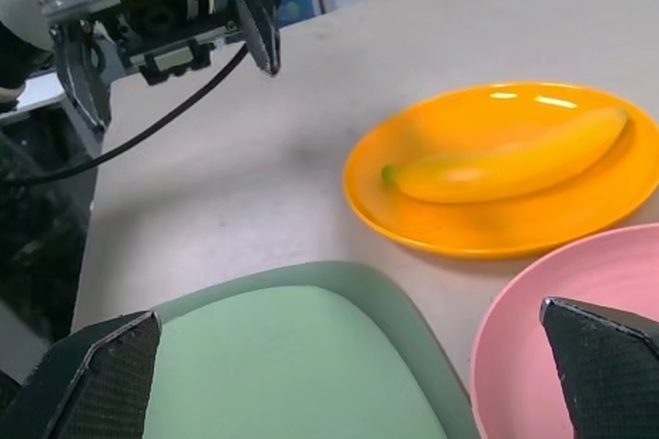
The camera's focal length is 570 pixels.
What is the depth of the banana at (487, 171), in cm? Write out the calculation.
Real size ≈ 13.2 cm
Edge pixels: (406, 194), (620, 135)
Size in pixels = √((620 - 406)² + (194 - 135)²) = 222 px
Depth = focal length × real size / size in pixels = 570 × 13.2 / 222 = 33.9 cm
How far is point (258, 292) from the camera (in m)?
0.343
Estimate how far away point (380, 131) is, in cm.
42.2
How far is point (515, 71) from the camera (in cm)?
47.5
